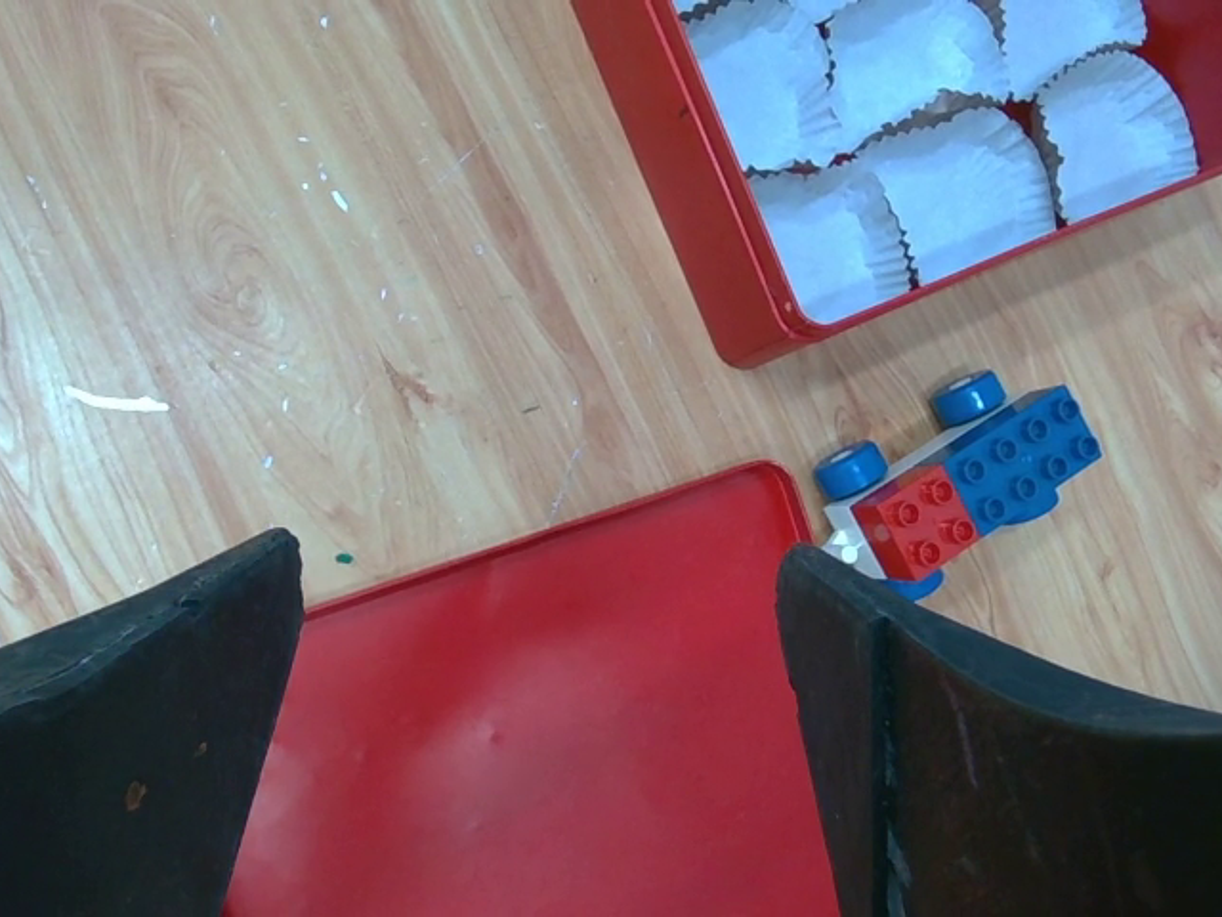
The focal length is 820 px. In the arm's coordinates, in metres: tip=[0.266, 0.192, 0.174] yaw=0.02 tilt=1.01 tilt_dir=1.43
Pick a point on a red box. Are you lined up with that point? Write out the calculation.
Red box: pixel (1211, 48)
Spot straight below the gripper: (453, 551)
Error right in the picture: about 0.318 m
Error up in the picture: about 0.213 m
Picture right, in the arm's axes = (cos(yaw), sin(yaw)) = (cos(0.02), sin(0.02)) = (1.000, 0.020)
Picture up, in the arm's axes = (-sin(yaw), cos(yaw)) = (-0.020, 1.000)
Move = error right * picture right + error up * picture up = 0.318 * (1.000, 0.020) + 0.213 * (-0.020, 1.000) = (0.314, 0.219) m
Target = tip + move = (0.266, 0.192) + (0.314, 0.219) = (0.580, 0.411) m
Distance to move = sqrt(0.314^2 + 0.219^2) = 0.383 m
Lined up (within 0.02 m)? 0.383 >= 0.02, so no
